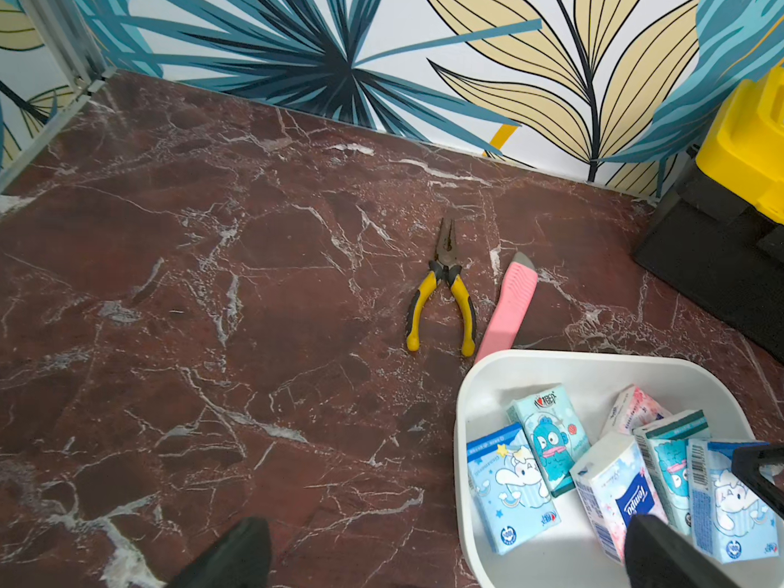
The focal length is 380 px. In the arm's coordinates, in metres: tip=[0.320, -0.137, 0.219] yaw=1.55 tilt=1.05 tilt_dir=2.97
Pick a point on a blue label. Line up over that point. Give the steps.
Blue label: pixel (636, 502)
Spot straight below the gripper: (372, 556)
Gap right in the picture ≈ 0.183 m
Gap up in the picture ≈ 0.031 m
Picture right, in the arm's axes = (cos(yaw), sin(yaw)) = (cos(1.55), sin(1.55)) = (0.021, 1.000)
Picture up, in the arm's axes = (-sin(yaw), cos(yaw)) = (-1.000, 0.021)
Move = gap right × picture right + gap up × picture up = 0.183 × (0.021, 1.000) + 0.031 × (-1.000, 0.021) = (-0.027, 0.184) m
Target = tip + move = (0.320, -0.137) + (-0.027, 0.184) = (0.293, 0.047) m
Length of the move = √((-0.027)² + 0.184²) = 0.186 m
Lined up to begin with (within 0.02 m)? 0.186 ≥ 0.02, so no
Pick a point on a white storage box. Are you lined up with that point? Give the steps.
White storage box: pixel (554, 584)
Spot straight below the gripper: (372, 556)
Gap right in the picture ≈ 0.130 m
Gap up in the picture ≈ -0.016 m
Picture right, in the arm's axes = (cos(yaw), sin(yaw)) = (cos(1.55), sin(1.55)) = (0.021, 1.000)
Picture up, in the arm's axes = (-sin(yaw), cos(yaw)) = (-1.000, 0.021)
Move = gap right × picture right + gap up × picture up = 0.130 × (0.021, 1.000) + (-0.016) × (-1.000, 0.021) = (0.019, 0.130) m
Target = tip + move = (0.320, -0.137) + (0.019, 0.130) = (0.339, -0.007) m
Length of the move = √(0.019² + 0.130²) = 0.131 m
Lined up (within 0.02 m)? 0.131 ≥ 0.02, so no
